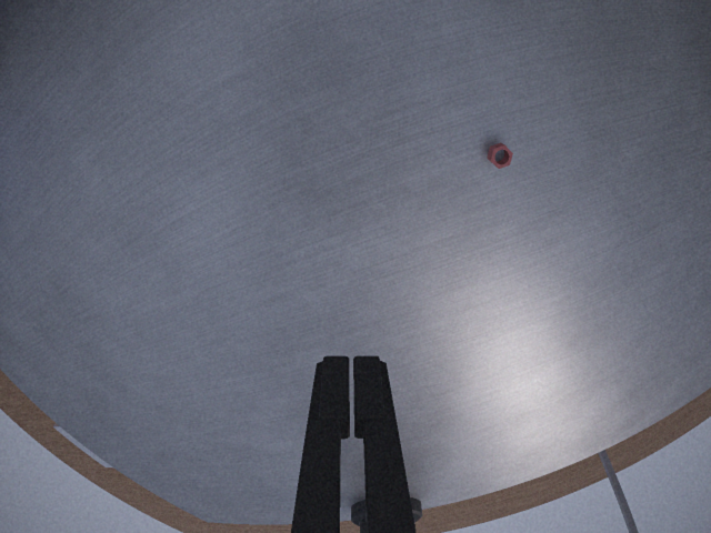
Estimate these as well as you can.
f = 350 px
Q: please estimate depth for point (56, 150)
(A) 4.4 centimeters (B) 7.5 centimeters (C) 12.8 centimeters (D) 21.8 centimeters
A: C
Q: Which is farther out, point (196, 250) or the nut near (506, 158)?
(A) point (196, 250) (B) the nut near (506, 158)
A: A
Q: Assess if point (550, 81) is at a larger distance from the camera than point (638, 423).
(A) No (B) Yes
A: A
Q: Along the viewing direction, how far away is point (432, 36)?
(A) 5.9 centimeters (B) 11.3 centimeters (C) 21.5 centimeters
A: B
